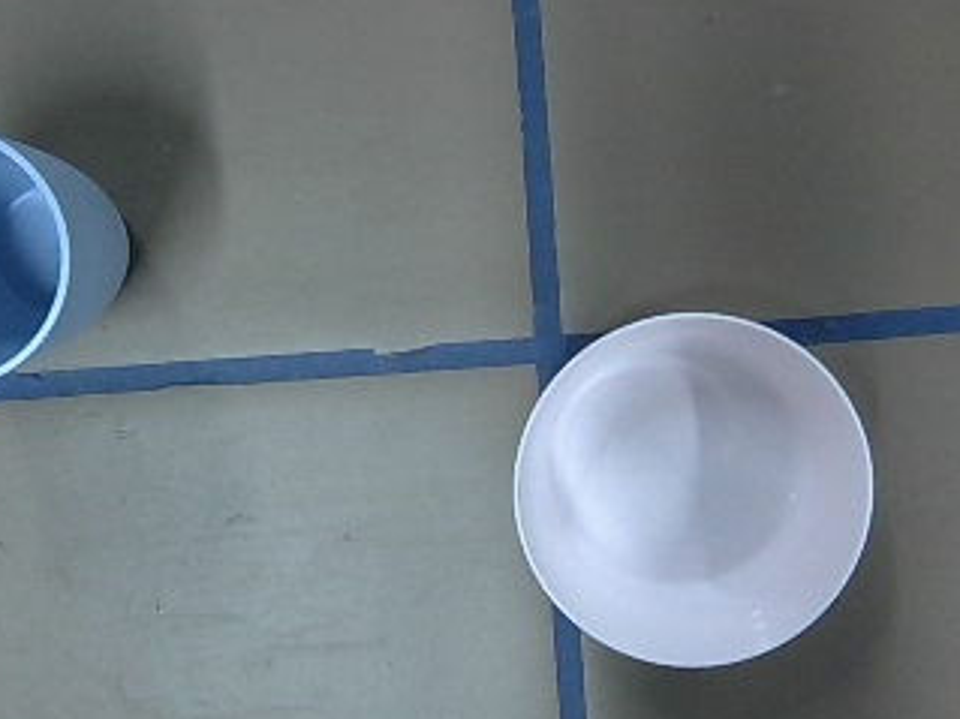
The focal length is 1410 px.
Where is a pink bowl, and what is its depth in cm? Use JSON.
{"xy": [696, 491], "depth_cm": 51.2}
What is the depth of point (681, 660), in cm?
48.1
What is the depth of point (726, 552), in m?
0.510
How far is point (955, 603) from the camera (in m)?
0.518
